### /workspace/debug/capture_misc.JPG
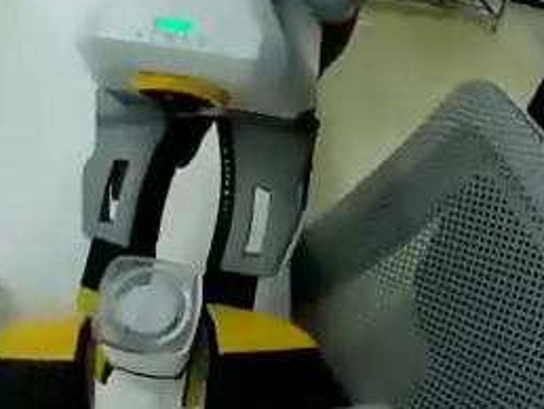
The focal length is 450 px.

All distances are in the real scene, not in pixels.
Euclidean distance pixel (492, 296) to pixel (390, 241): 3.0 inches.
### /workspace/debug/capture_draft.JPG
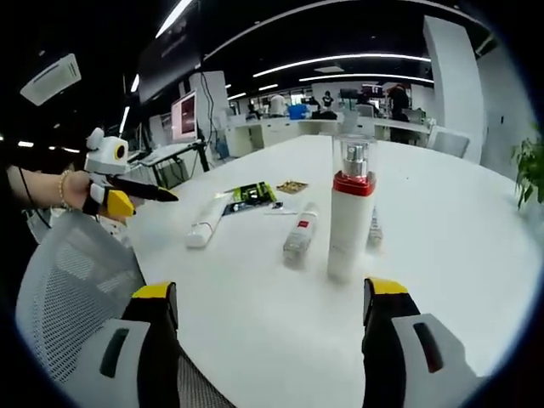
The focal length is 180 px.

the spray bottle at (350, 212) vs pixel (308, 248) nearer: The spray bottle at (350, 212).
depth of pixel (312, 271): 8.8 inches.
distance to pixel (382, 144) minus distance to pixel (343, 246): 24.7 inches.
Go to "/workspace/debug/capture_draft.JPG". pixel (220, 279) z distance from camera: 9.1 inches.
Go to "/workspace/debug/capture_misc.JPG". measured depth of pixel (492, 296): 8.1 inches.
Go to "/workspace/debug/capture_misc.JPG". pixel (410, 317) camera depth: 9.8 inches.
